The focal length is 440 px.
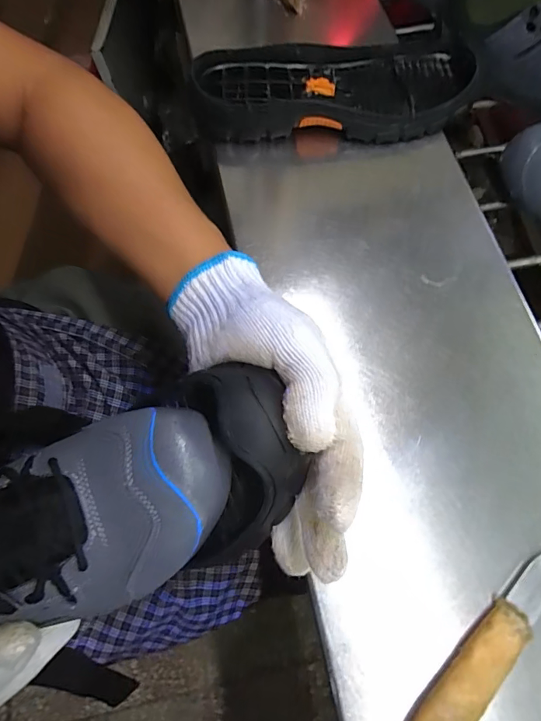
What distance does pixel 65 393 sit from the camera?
1.387ft

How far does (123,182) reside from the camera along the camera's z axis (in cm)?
29.8

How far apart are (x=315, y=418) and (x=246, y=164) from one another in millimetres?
353

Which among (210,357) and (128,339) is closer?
(210,357)

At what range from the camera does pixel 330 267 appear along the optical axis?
404mm

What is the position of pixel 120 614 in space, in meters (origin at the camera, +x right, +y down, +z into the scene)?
(-0.138, 0.234, 0.401)

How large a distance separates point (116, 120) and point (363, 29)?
38.3cm

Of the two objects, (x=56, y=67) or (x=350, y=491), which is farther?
(x=56, y=67)

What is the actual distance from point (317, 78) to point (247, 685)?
105.8 centimetres

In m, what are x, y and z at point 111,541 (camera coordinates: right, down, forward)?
(-0.084, 0.096, 0.231)

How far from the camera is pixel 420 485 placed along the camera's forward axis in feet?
1.07

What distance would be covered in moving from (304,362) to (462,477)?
18.6cm

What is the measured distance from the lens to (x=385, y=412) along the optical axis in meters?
0.35

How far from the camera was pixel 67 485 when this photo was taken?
234 mm

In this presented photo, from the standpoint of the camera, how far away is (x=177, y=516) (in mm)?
223

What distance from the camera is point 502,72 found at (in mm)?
453

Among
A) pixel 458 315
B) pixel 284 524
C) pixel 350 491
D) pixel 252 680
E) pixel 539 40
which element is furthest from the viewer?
pixel 252 680

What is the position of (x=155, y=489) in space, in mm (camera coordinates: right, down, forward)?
(-59, 66, 222)

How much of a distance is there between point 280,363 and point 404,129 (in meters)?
0.34

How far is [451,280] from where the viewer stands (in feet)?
1.29

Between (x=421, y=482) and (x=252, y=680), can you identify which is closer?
(x=421, y=482)

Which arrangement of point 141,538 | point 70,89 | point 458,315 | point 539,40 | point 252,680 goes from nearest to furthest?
point 141,538 → point 70,89 → point 458,315 → point 539,40 → point 252,680

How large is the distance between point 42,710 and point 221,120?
1.13 metres
